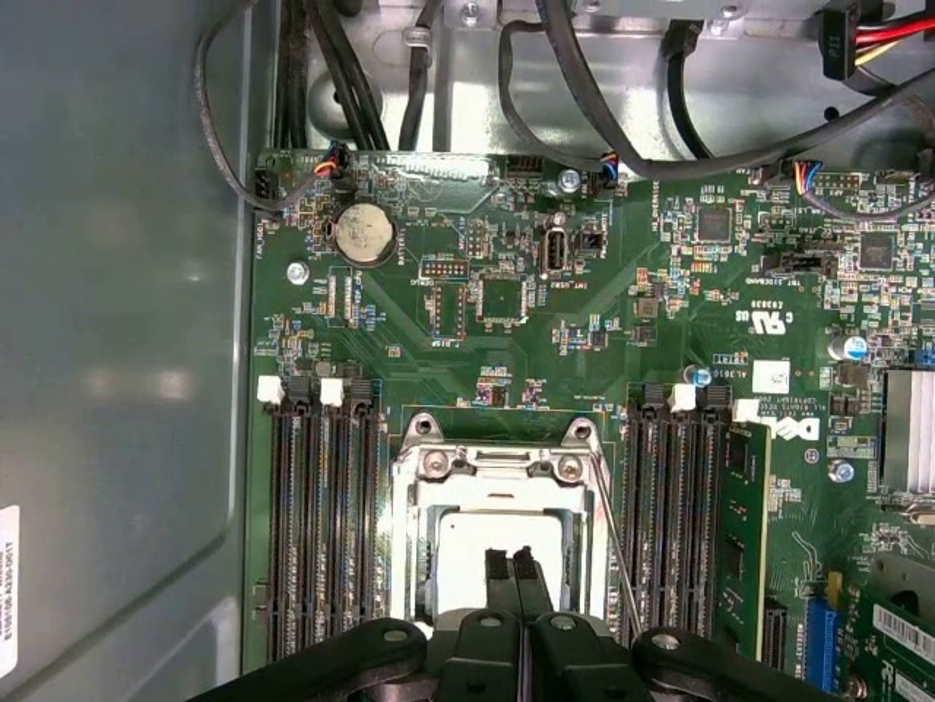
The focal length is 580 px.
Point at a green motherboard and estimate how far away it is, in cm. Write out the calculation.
Pixel: (725, 325)
Edge pixels: (250, 407), (882, 434)
Apparent size = sqrt((882 - 250)^2 + (434 - 407)^2) = 633 px
True size ≈ 22.9 cm
Depth = focal length * true size / apparent size = 580 * 22.9 / 633 = 21.0 cm
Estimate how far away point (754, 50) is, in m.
0.218
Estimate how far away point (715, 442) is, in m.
0.202
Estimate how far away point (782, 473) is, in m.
0.209
